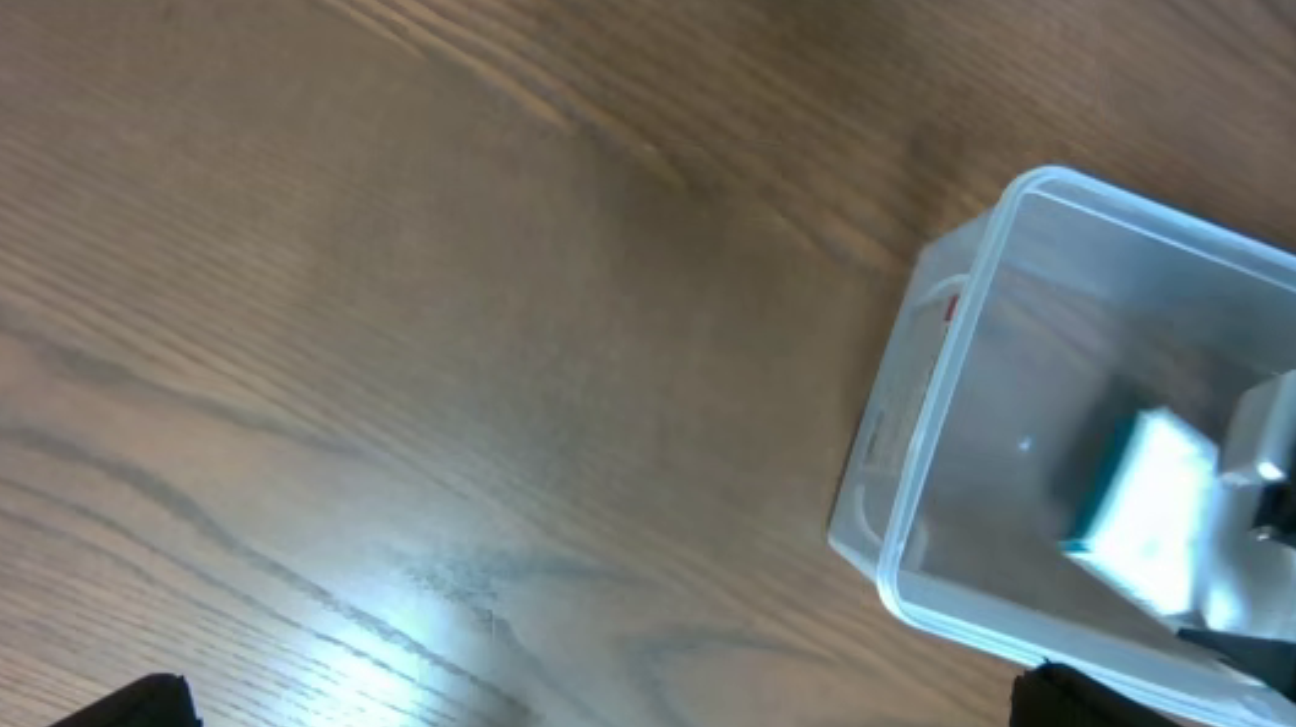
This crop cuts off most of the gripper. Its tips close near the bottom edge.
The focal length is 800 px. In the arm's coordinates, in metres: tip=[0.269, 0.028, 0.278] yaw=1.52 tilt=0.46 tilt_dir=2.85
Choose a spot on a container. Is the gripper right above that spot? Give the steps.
Container: at (1096, 312)
Where the gripper would land: (557, 492)
Gap right in the picture ≈ 0.275 m
Gap up in the picture ≈ 0.092 m
Picture right, in the arm's axes = (cos(yaw), sin(yaw)) = (cos(1.52), sin(1.52)) = (0.051, 0.999)
Picture up, in the arm's axes = (-sin(yaw), cos(yaw)) = (-0.999, 0.051)
Move = gap right × picture right + gap up × picture up = 0.275 × (0.051, 0.999) + 0.092 × (-0.999, 0.051) = (-0.078, 0.279) m
Goal = tip + move = (0.269, 0.028) + (-0.078, 0.279) = (0.191, 0.307) m
Distance to move = √((-0.078)² + 0.279²) = 0.290 m
Lined up (within 0.02 m)? 0.290 ≥ 0.02, so no
